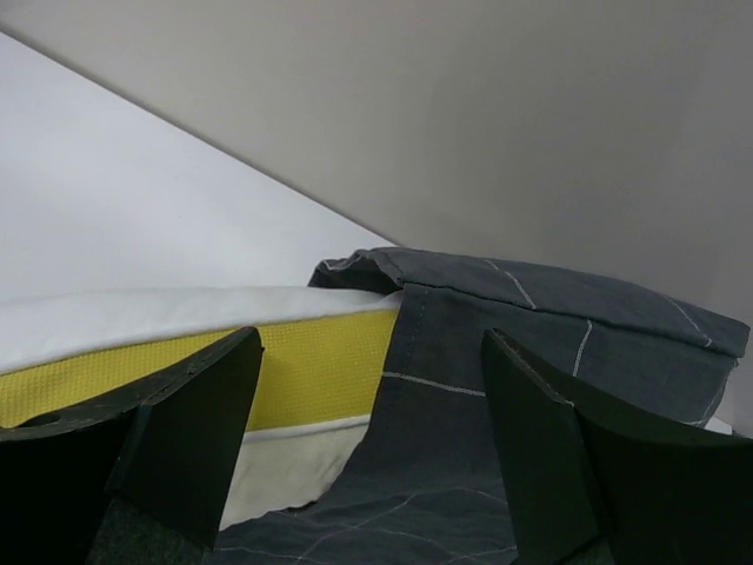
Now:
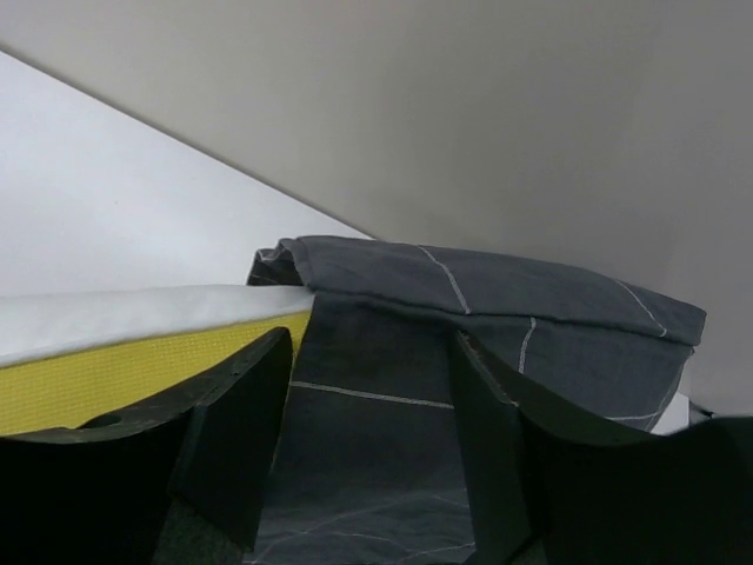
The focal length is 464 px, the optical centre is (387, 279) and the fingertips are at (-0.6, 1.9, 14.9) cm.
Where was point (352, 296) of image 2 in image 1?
[436, 288]
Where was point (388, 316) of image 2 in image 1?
[467, 307]
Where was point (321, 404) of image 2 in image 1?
[407, 393]
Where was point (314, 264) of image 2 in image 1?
[399, 264]
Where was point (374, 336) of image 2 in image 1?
[455, 328]
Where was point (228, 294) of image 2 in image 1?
[309, 296]
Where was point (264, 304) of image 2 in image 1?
[343, 302]
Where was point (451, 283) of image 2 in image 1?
[516, 285]
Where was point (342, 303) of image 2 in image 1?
[428, 294]
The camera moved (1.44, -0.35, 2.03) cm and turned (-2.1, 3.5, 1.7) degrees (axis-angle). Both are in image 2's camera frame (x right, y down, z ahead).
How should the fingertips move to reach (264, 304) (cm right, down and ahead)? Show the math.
In image 1: (343, 302)
Lens distortion: small
Without the rotation = (343, 302) rotated by (2.1, -3.5, -1.7) degrees = (315, 287)
Parallax in x = 315 - 264 = 51 px
Pixels from centre = 315 - 387 = -72 px
Depth = (focal length * move right - pixels from centre * move ahead) / parallax = (464 * 1.44 - (-72) * 2.03) / 51 = (668.16 - (-146.16)) / 51 = 814.32 / 51 = 16.0 cm
Right of the camera = (x - centre x) * depth / focal length = (264 - 387) * 16.0 / 464 = -4.2 cm
Down from the camera = (y - centre y) * depth / focal length = (304 - 279) * 16.0 / 464 = 0.9 cm
Offset = (right, down, depth) - fingertips = (-4.2, 0.9, 16.0) - (-0.6, 1.9, 14.9) = (-3.6, -1.0, 1.1) cm
Would closing now pinch that exact spot? maybe
